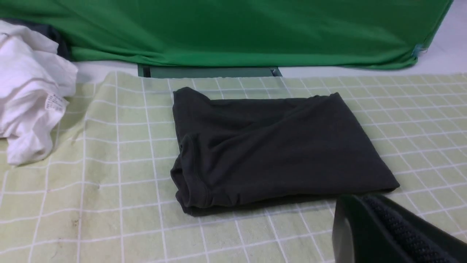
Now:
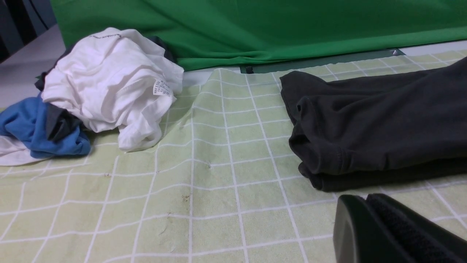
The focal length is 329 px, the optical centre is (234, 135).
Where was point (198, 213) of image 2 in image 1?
[86, 236]
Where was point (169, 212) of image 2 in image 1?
[59, 237]
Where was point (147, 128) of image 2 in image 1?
[38, 144]
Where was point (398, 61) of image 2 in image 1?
[274, 83]
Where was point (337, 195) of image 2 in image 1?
[201, 219]
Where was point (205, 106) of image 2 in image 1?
[98, 117]
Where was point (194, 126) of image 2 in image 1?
[86, 142]
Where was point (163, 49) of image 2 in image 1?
[57, 44]
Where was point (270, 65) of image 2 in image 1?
[168, 68]
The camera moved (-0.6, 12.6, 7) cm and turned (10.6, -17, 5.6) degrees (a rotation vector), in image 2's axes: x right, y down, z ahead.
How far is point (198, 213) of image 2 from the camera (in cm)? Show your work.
In image 1: (86, 236)
Lens distortion: small
Corrected for the turn = (86, 236) rotated by (-10.6, 17, -5.6) degrees = (199, 306)
Disparity in y = 306 − 213 = 93 px
Pixels from centre = 306 − 135 = 171 px
Depth = (focal length × move down − pixels from centre × move ahead) / disparity = (329 × 12.6 − 171 × 7) / 93 = (4145.4 − 1197) / 93 = 2948.4 / 93 = 31.7 cm
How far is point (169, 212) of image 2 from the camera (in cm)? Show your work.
In image 1: (59, 237)
Lens distortion: small
Corrected for the turn = (59, 237) rotated by (-10.6, 17, -5.6) degrees = (175, 306)
Disparity in y = 306 − 212 = 94 px
Pixels from centre = 306 − 135 = 171 px
Depth = (focal length × move down − pixels from centre × move ahead) / disparity = (329 × 12.6 − 171 × 7) / 94 = (4145.4 − 1197) / 94 = 2948.4 / 94 = 31.4 cm
